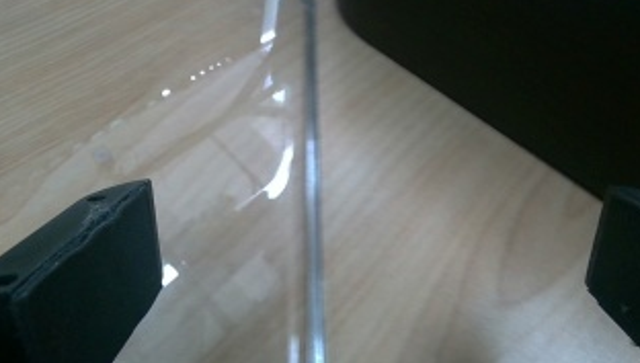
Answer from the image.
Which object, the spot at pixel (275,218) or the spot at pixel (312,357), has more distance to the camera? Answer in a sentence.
The spot at pixel (275,218) lies farther out.
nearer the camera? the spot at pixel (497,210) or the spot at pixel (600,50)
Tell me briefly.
Closer: the spot at pixel (600,50)
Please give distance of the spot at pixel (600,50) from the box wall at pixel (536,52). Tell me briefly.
Looks like 17 millimeters.
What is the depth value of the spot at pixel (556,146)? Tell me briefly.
139 millimeters.
